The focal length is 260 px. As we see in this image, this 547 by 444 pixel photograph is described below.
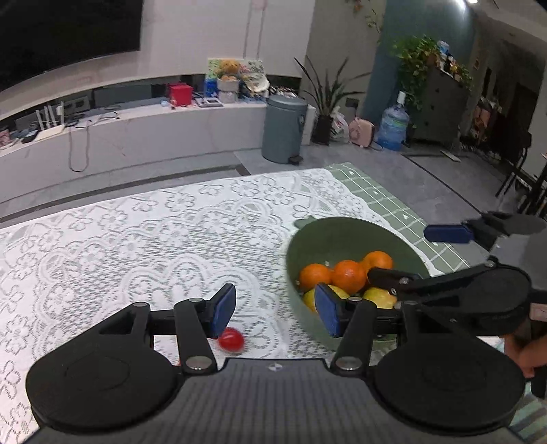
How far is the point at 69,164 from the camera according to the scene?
3.594 ft

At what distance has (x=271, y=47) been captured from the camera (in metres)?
1.48

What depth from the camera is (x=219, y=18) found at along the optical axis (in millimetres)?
1193

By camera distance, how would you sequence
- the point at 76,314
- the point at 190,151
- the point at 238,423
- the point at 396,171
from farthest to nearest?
the point at 396,171 > the point at 190,151 > the point at 76,314 > the point at 238,423

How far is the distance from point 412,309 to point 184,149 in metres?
1.58

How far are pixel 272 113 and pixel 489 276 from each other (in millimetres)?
1492

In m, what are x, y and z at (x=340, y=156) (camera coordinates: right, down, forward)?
(0.486, -0.531, 1.812)

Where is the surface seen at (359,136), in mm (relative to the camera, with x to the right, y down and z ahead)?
(731, -799, 2032)

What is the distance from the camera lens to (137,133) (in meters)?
1.24

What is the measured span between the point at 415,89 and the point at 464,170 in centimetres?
112.8

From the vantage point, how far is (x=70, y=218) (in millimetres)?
386

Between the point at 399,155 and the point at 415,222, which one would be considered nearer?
the point at 415,222

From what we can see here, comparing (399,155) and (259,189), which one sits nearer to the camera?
(259,189)

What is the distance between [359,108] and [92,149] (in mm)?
2254

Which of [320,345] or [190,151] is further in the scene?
[190,151]

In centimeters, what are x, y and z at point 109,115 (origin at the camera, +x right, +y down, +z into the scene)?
(-99.3, -67.8, 119.0)

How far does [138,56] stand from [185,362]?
1724 millimetres

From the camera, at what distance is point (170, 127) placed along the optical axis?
1.32 meters

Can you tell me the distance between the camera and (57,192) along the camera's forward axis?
3.514 ft

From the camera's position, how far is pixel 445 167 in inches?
86.11

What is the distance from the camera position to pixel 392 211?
0.55 m

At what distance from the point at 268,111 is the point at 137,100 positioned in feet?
2.89

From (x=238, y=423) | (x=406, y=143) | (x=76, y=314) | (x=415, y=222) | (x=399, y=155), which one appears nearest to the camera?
(x=238, y=423)
